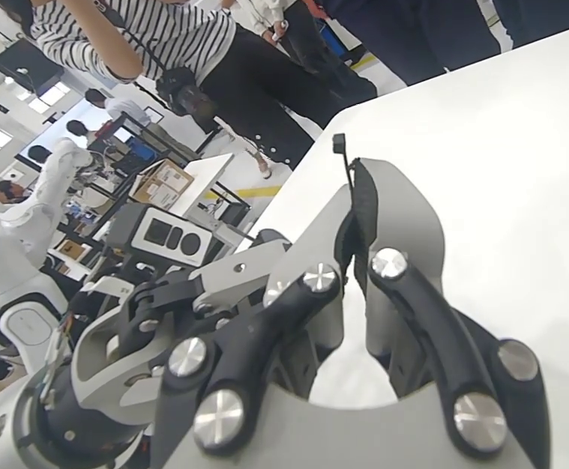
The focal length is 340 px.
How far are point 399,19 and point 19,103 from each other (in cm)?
447.3

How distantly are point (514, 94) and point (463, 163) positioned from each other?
0.331 feet

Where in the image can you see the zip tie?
(345, 156)

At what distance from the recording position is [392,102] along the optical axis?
1.651 feet

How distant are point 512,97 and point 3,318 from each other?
1659 millimetres

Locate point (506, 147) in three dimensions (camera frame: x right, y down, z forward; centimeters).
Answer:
(21.1, -8.1, 26.9)

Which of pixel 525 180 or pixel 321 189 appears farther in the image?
pixel 321 189

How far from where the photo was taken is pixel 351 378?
0.291 meters

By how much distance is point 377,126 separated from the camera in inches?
19.53

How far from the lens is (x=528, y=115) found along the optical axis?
26.6 centimetres

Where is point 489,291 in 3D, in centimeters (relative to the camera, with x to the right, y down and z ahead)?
(14.9, 4.3, 22.3)

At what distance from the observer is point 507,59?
13.06 inches

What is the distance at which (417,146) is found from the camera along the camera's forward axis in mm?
384

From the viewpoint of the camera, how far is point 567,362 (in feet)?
0.542

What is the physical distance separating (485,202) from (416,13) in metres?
0.685

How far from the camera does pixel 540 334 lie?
18.2cm

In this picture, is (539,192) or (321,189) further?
(321,189)
